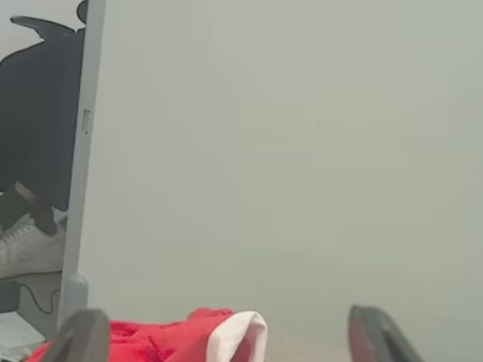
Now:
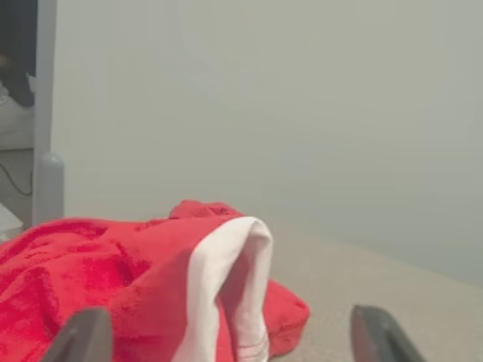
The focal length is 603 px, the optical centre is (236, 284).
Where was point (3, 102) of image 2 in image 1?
[29, 231]
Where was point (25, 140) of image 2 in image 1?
[49, 265]
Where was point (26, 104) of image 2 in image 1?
[50, 232]
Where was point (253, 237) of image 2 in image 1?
[253, 325]
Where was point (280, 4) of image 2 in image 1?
[275, 151]
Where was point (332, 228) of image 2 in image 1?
[325, 336]
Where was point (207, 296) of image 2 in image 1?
out of view
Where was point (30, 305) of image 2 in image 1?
out of view
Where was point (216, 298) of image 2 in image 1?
out of view
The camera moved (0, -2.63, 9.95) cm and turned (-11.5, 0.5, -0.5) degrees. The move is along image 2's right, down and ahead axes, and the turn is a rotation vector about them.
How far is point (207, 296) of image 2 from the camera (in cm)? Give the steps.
In image 1: out of view, so can't triangulate
Depth by eye ~ 24.0 cm
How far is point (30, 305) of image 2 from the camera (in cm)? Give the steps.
In image 1: out of view, so can't triangulate
Depth by eye ~ 28.9 cm
